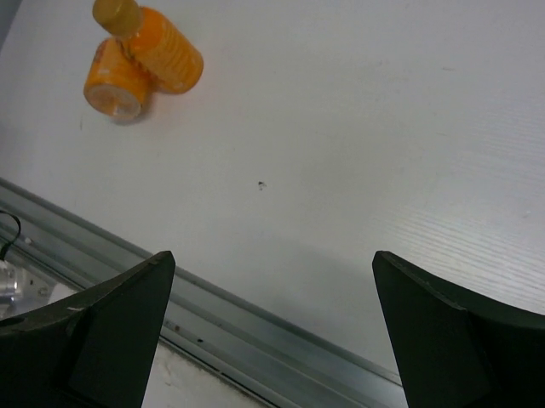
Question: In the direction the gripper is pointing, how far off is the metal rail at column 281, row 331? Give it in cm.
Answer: 4.0 cm

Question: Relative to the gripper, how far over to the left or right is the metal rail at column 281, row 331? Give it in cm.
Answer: Right by 0.7 cm

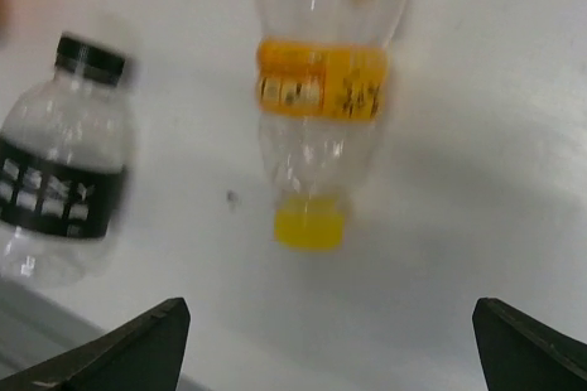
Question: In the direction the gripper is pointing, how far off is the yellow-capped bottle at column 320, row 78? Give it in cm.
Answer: 8.5 cm

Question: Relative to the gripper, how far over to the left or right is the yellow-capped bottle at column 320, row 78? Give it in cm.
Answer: Left by 0.3 cm

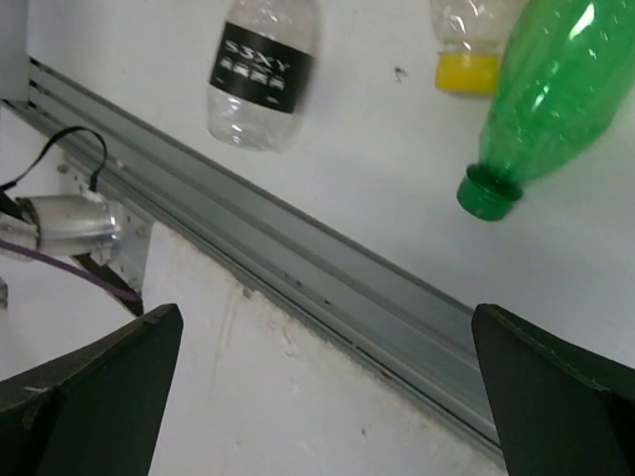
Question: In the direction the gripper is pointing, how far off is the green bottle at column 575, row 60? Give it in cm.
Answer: 10.4 cm

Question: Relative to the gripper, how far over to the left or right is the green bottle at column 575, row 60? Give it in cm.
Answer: Right by 10.3 cm

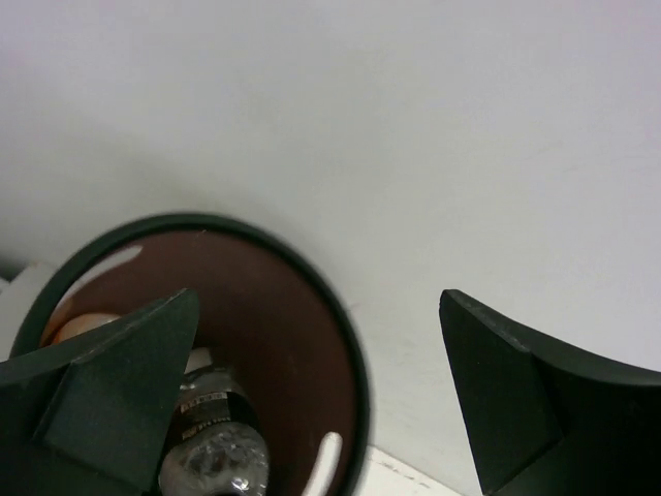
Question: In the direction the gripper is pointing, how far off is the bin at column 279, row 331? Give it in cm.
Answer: 6.5 cm

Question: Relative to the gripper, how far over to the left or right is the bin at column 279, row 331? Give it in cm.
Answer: Left by 3.4 cm

